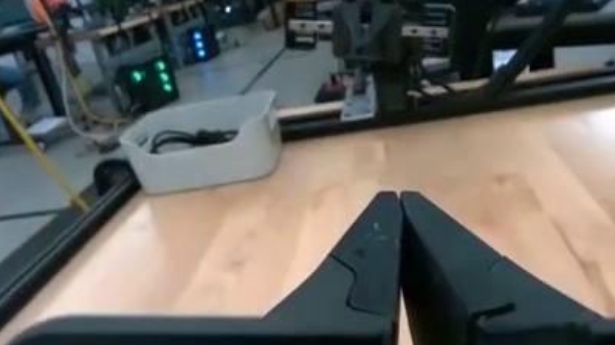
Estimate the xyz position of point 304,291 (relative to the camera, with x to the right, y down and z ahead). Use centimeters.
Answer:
(0.0, 1.5, 6.6)

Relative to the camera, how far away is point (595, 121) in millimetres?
596

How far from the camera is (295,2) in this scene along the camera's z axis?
1.727 ft

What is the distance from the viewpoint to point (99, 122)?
14.758 feet

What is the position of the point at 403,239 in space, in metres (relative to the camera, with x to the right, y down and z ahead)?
(0.016, 0.011, 0.084)

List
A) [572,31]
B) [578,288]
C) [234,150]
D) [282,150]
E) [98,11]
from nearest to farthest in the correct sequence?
1. [578,288]
2. [234,150]
3. [282,150]
4. [572,31]
5. [98,11]

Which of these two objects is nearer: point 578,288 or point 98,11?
point 578,288

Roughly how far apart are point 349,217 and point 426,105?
0.951ft

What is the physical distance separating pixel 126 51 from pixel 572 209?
504.1 centimetres

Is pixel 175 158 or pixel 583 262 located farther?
pixel 175 158

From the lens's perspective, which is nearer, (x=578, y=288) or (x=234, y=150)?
(x=578, y=288)

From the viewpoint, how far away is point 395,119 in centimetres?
73.4

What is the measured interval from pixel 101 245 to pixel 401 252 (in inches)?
21.84

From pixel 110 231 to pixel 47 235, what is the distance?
234.4cm

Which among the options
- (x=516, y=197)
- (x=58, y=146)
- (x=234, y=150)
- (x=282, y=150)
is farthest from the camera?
(x=58, y=146)

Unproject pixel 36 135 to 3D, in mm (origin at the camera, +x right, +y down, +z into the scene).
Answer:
(-2200, -310, 4246)

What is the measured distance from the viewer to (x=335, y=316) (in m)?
0.059

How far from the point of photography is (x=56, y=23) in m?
4.234

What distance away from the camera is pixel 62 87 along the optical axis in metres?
4.426

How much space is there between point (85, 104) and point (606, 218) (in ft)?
15.813

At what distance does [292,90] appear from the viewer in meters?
4.162

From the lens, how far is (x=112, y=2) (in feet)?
15.987

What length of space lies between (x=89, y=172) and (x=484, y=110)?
3296mm
